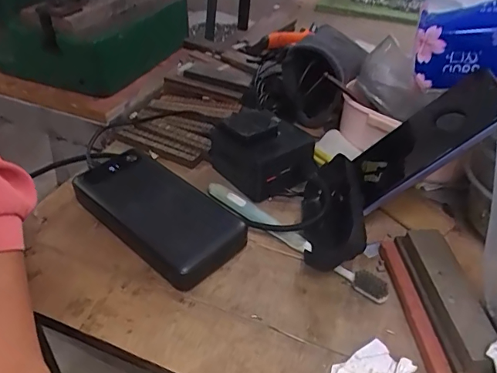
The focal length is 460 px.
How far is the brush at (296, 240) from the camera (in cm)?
37.8
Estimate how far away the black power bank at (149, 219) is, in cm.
38.4
